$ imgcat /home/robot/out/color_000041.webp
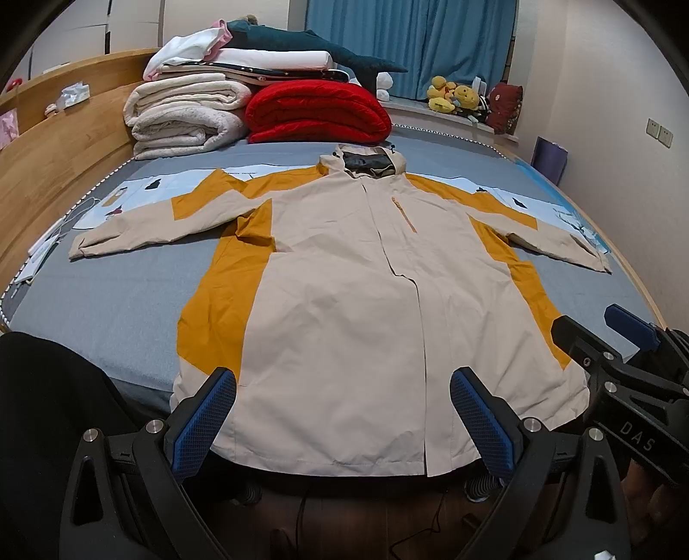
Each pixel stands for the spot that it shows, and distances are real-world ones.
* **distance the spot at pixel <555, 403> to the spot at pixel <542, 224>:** 0.595 meters
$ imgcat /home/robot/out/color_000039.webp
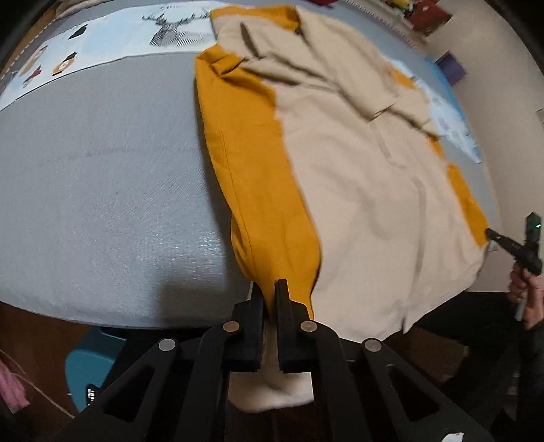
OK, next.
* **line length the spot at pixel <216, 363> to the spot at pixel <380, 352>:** 0.059 meters
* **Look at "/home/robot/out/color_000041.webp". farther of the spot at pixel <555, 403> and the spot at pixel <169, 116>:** The spot at pixel <169, 116>
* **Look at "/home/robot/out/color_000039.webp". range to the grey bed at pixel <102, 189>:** 0.158 meters
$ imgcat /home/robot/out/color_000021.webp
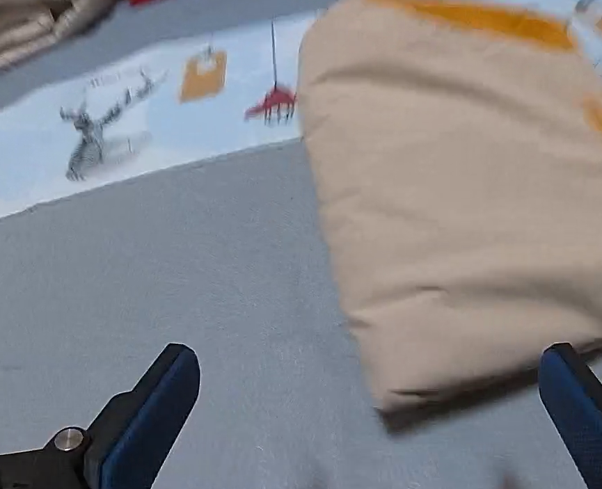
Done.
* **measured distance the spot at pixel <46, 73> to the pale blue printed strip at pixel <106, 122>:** 0.336 meters
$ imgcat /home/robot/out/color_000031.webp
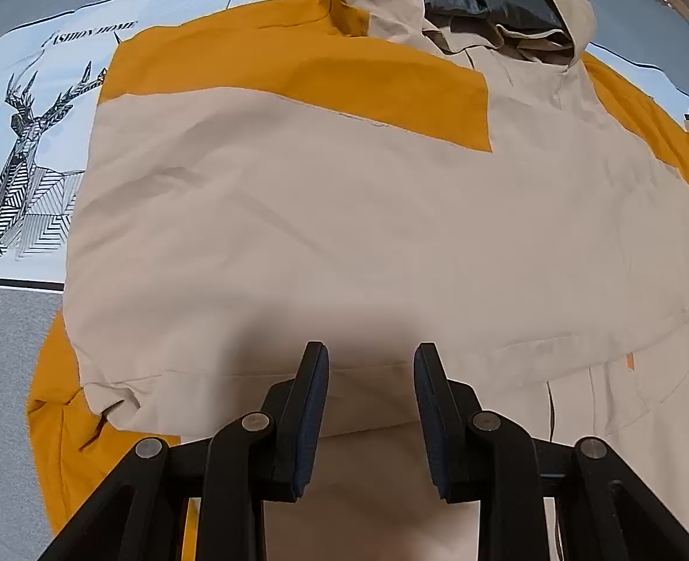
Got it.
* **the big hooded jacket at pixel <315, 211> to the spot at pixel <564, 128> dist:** 0.217 meters
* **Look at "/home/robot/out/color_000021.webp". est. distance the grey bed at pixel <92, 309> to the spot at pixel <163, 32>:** 0.529 meters
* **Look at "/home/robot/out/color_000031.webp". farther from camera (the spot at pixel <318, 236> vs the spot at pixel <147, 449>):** The spot at pixel <318, 236>
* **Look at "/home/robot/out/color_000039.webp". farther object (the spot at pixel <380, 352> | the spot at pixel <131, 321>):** The spot at pixel <131, 321>
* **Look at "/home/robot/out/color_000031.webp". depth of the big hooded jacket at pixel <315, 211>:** 0.183 meters
